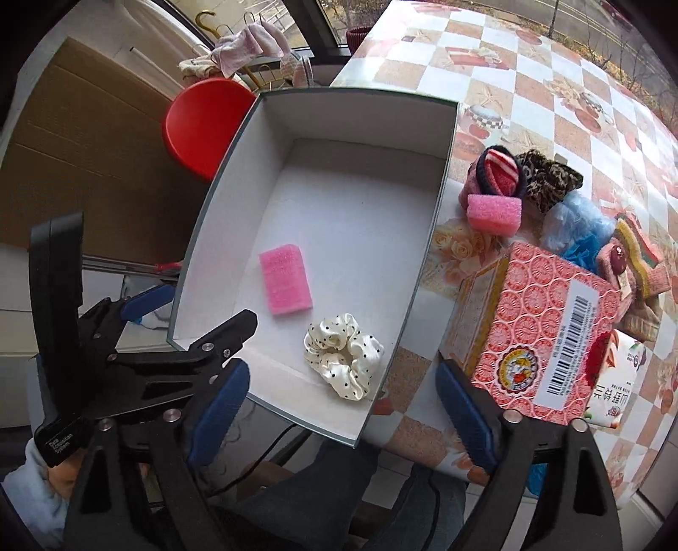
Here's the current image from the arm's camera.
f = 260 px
In the picture, if the cream satin scrunchie at (344, 356) slid a little to the left, would the sideways gap between the cream satin scrunchie at (344, 356) and the leopard-print scrunchie at (549, 180) widen?
A. yes B. no
-> A.
Scanning upward from the bottom edge of the image, which of the cream satin scrunchie at (344, 356) or the leopard-print scrunchie at (549, 180) do you hit first?
A. the leopard-print scrunchie B. the cream satin scrunchie
-> B.
Pushing the cream satin scrunchie at (344, 356) over toward the leopard-print scrunchie at (549, 180): left or right, camera view?
A. right B. left
-> A.
